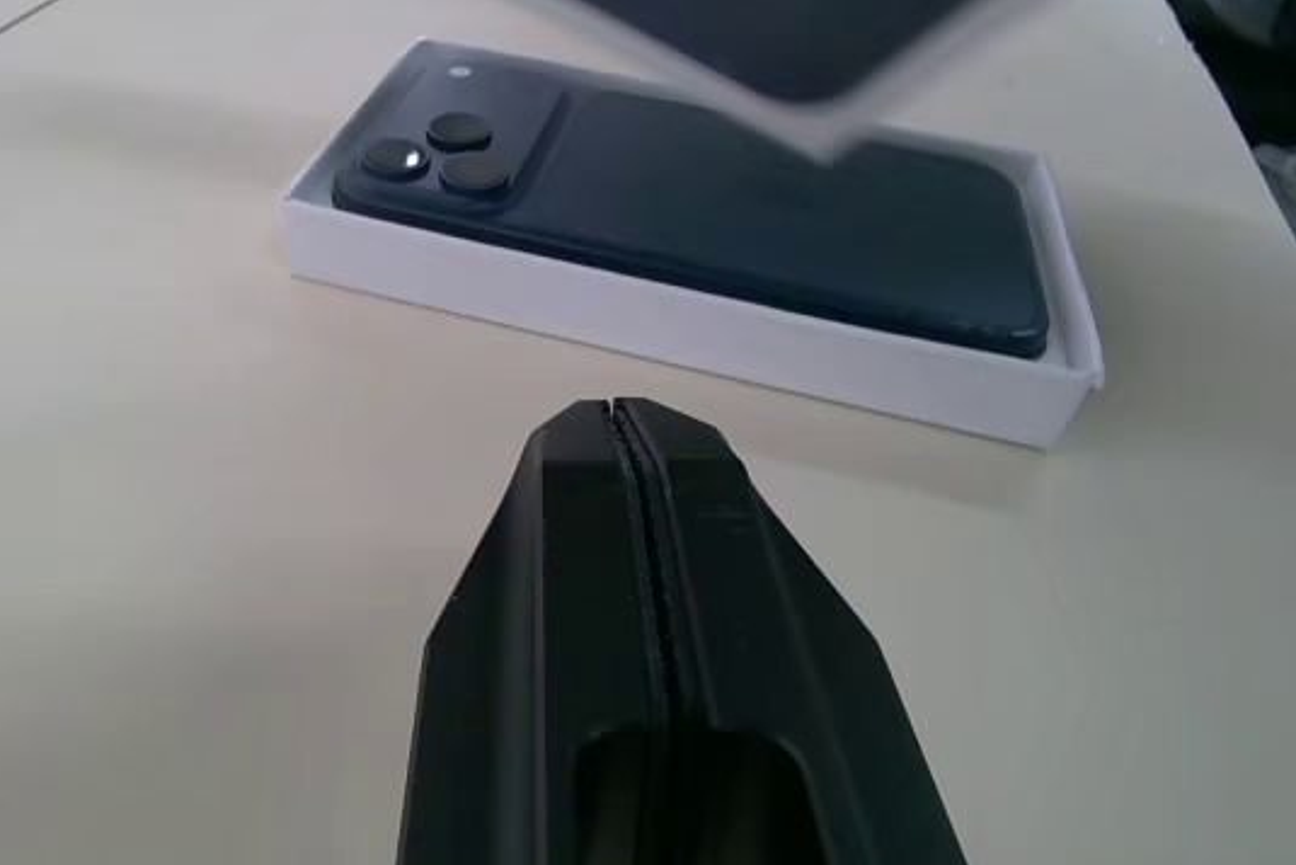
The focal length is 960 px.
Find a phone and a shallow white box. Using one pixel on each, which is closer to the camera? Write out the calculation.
Phone: pixel (509, 151), depth ≈ 20.7 cm
Shallow white box: pixel (1004, 398), depth ≈ 17.6 cm
Depths: 17.6 < 20.7
Closer to the camera: shallow white box
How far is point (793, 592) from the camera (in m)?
0.067
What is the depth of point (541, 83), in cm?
22.9
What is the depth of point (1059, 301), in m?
0.190
